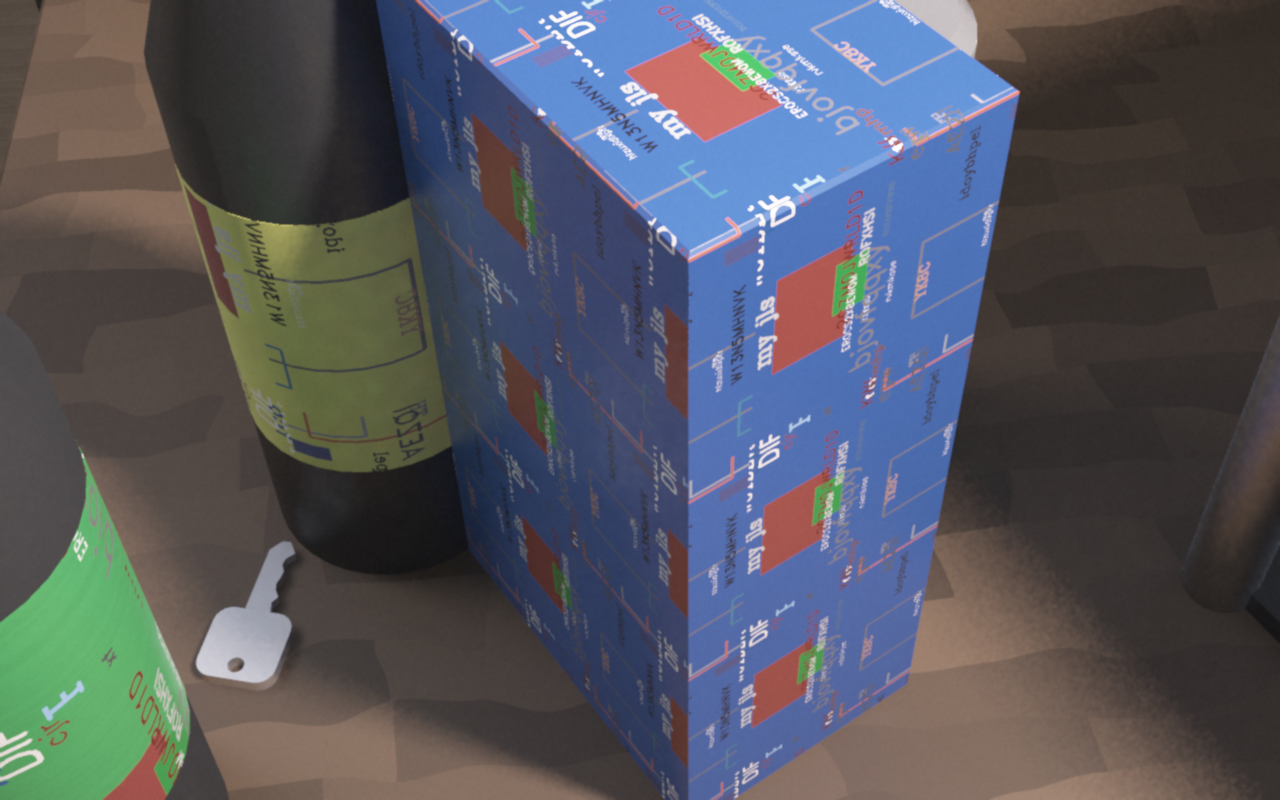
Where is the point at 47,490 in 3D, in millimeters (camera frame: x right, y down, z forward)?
(-92, 14, 257)

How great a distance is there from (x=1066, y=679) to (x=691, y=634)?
0.12 metres

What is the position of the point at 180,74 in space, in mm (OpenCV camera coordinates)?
(-83, -59, 299)

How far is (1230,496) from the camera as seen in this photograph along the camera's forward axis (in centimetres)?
36.3

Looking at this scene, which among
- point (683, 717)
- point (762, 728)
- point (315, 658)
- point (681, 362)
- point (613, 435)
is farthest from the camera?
point (315, 658)

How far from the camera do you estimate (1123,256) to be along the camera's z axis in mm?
468

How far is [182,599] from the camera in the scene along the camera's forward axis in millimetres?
398

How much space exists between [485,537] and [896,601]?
99mm

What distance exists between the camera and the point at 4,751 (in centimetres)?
27.6

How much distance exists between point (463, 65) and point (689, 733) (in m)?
0.14

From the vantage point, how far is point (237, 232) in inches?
12.63

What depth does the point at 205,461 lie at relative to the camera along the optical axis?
16.79 inches

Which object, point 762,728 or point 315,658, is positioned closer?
point 762,728

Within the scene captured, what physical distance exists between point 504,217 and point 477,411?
7.4cm

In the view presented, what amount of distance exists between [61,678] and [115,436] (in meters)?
0.17

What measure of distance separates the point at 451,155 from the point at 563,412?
0.05 meters

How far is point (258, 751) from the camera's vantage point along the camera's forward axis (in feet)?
1.22

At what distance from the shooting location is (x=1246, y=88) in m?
0.52

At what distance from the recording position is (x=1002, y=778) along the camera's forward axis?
362mm

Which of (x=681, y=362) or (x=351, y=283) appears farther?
(x=351, y=283)

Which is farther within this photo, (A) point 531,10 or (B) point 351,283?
(B) point 351,283

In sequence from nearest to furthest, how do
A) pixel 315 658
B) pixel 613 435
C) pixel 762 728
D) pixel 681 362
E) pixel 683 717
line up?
pixel 681 362 → pixel 613 435 → pixel 683 717 → pixel 762 728 → pixel 315 658

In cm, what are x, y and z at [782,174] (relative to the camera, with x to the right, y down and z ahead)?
(2.0, -3.2, 23.8)
